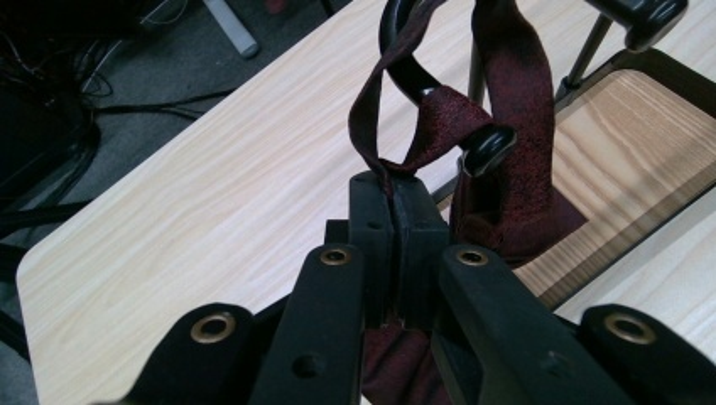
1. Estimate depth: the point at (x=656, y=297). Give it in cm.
Looks like 21.7 cm.
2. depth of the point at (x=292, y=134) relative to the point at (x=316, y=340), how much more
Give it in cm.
It's 27.5 cm deeper.
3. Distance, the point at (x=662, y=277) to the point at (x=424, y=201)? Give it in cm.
roughly 21.2 cm
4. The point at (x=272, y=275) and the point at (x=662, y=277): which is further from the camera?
It's the point at (x=272, y=275).
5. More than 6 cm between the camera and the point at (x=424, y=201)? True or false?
True
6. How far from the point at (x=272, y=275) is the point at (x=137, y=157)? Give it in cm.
The distance is about 121.3 cm.
